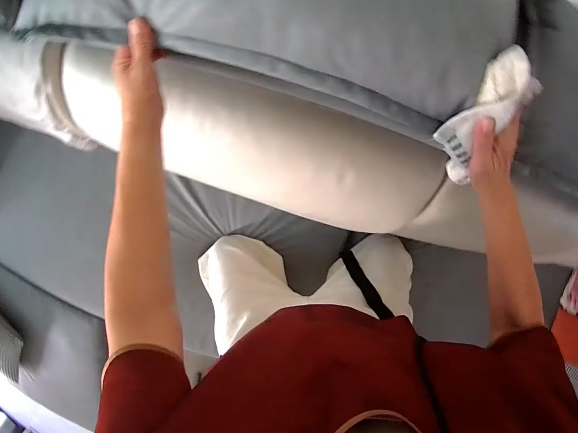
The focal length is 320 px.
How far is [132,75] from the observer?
0.882 feet

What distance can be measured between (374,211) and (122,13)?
454 millimetres

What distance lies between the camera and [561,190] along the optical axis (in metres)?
0.344

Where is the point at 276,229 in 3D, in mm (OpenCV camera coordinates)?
(-31, 33, 775)

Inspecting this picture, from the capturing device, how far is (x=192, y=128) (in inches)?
16.32

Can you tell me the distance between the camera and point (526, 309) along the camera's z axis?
295 mm

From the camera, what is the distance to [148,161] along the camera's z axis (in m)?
0.303

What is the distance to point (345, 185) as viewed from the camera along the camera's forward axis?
17.85 inches

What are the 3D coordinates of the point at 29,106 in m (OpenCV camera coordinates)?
(-0.469, -0.179, 0.398)

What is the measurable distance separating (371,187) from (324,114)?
0.460 feet

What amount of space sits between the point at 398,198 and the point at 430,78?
0.843 feet

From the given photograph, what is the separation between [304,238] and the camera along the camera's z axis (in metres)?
0.765

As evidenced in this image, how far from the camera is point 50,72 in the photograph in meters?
0.355

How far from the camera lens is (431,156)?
412mm

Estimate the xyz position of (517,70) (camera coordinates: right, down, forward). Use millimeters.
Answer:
(208, -122, 206)

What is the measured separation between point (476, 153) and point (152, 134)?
336 millimetres
